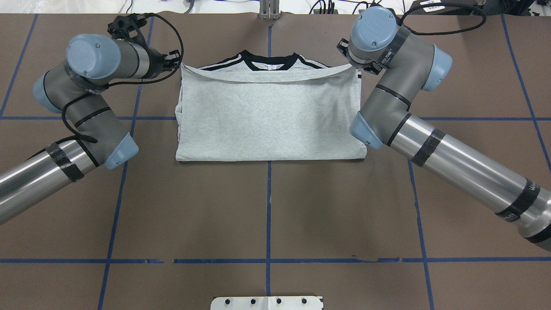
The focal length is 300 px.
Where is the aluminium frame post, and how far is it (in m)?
(269, 9), 0.991 m
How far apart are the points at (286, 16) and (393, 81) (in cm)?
60.3
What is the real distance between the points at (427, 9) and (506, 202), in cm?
86.4
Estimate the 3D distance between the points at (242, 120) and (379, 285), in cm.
57.0
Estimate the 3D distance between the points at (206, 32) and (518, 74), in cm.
102.8
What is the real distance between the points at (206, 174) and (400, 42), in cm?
57.1
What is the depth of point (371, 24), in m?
0.54
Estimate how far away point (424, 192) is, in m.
0.82
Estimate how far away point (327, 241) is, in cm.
77.7
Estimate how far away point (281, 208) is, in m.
0.80
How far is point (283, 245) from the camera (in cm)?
76.8
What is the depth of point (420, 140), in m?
0.55
